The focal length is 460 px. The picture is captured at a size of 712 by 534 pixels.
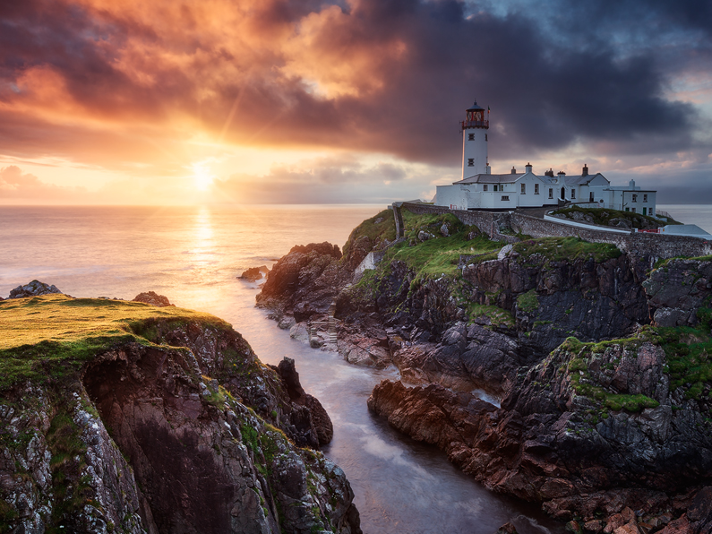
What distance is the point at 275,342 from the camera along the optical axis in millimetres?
50624

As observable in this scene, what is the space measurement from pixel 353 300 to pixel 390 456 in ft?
95.3

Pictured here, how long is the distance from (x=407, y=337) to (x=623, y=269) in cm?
2043

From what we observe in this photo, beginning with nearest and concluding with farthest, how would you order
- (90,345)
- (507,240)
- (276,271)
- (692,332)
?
1. (90,345)
2. (692,332)
3. (507,240)
4. (276,271)

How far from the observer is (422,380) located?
38160mm

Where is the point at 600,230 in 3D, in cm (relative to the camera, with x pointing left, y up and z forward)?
(-2245, 332, 4137)

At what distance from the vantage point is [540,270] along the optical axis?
41802mm

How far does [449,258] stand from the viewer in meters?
52.9

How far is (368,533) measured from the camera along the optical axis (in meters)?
22.2

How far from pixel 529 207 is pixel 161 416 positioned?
203 ft

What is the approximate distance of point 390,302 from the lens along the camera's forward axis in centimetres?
5361

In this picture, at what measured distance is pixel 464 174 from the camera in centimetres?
7703

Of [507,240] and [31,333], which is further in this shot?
[507,240]

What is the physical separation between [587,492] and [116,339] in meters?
23.7

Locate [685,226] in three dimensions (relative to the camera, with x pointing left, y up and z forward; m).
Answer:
(-29.53, 3.64, 40.20)

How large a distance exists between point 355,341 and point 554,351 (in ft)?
74.4

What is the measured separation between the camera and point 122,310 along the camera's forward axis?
2314cm

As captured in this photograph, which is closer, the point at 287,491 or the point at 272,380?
the point at 287,491

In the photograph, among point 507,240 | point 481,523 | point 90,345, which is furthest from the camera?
point 507,240

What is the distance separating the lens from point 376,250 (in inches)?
2611

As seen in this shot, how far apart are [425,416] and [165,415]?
19433 millimetres

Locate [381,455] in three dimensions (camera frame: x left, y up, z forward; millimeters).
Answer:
(-1652, -11859, 28670)

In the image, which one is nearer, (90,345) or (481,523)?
(90,345)
